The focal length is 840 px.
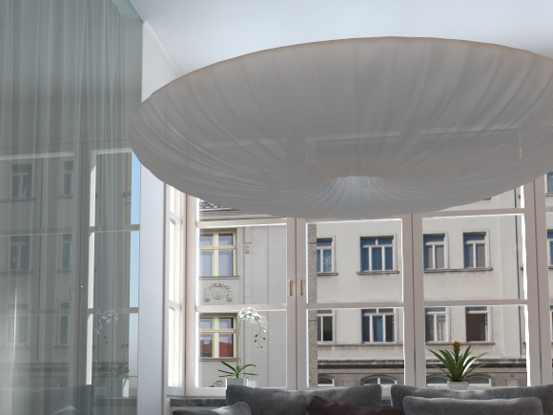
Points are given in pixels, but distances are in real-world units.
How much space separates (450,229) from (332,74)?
5891cm

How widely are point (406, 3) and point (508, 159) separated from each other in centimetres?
213

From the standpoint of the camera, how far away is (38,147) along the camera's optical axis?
123 inches

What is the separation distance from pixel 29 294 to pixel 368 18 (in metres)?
2.52

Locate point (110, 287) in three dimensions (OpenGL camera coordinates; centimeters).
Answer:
(-76, -36, -381)

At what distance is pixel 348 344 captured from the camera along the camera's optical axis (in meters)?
60.9

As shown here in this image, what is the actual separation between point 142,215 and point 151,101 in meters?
2.02

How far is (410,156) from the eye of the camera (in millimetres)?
2433

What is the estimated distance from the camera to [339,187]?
2.88 m

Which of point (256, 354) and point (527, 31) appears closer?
point (527, 31)

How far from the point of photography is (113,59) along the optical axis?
4.06m

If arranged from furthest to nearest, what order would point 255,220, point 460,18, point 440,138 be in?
point 255,220
point 460,18
point 440,138

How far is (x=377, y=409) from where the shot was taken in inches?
164

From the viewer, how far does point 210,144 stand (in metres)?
2.43

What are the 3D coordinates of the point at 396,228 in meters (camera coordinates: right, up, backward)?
(8.52, -1.56, -61.39)

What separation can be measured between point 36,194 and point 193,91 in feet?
3.45

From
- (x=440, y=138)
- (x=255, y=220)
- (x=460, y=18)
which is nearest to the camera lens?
(x=440, y=138)

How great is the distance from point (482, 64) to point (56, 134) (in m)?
1.77

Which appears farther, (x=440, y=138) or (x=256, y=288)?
(x=256, y=288)

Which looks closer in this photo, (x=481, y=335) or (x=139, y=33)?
(x=139, y=33)

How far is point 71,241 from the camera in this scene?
339 cm

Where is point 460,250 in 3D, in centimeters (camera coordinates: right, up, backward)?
(1259, -302, -5923)

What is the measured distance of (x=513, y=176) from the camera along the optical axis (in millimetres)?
2709
